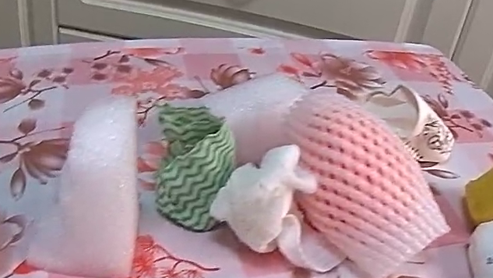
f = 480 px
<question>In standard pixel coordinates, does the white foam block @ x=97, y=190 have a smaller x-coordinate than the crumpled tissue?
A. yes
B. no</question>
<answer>A.</answer>
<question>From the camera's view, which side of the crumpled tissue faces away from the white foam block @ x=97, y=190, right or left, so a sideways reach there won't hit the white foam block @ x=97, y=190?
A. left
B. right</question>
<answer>B.</answer>
